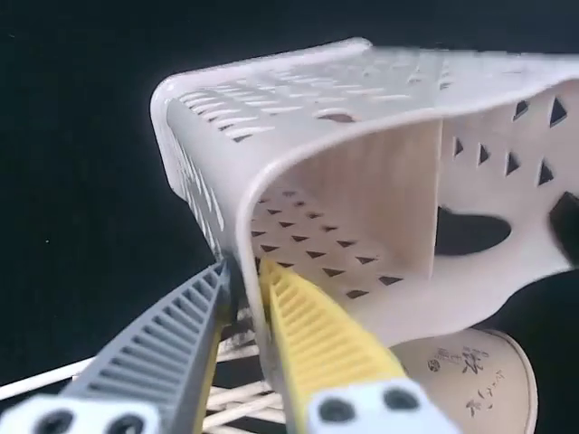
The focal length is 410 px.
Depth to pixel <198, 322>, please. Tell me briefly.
Pixel <198, 322> appears at a camera distance of 4.1 in.
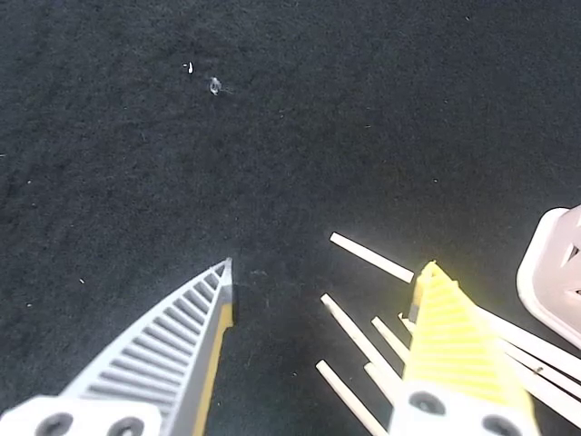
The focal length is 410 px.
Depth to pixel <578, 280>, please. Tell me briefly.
Pixel <578, 280> appears at a camera distance of 7.6 in.
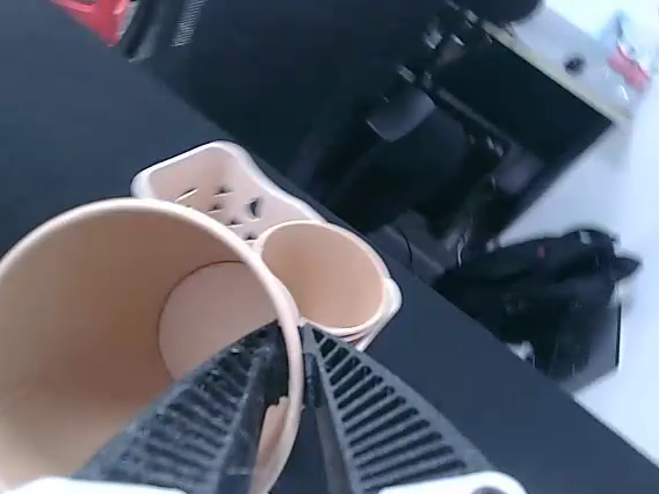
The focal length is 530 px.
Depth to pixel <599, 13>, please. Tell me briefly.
Pixel <599, 13> appears at a camera distance of 57.2 in.
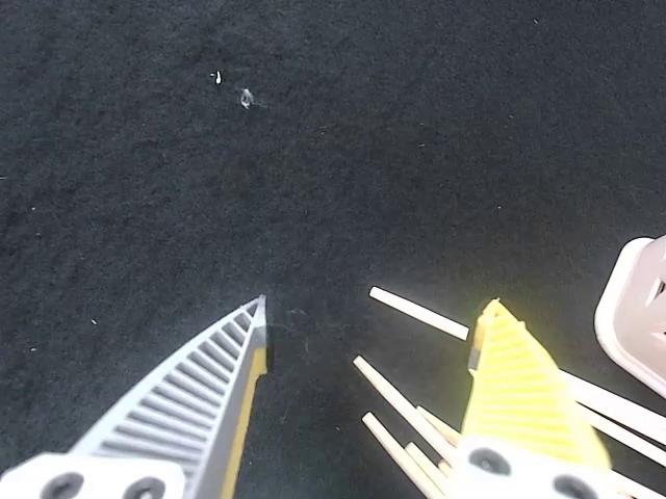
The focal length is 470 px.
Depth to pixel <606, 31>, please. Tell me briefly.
Pixel <606, 31> appears at a camera distance of 11.5 in.
